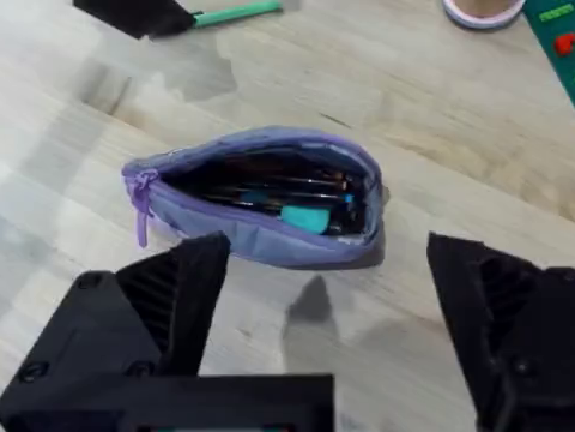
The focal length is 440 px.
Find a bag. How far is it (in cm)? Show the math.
Pixel: (268, 241)
Edge pixels: (131, 196), (381, 196)
Size in the image = 381 − 131 = 250 px
Actual size ≈ 19.0 cm
Distance = focal length × actual size ÷ size in the image = 440 × 19.0 ÷ 250 = 33.4 cm
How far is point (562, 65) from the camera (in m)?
0.408
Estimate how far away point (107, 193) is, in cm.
42.7
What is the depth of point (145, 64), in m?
0.457
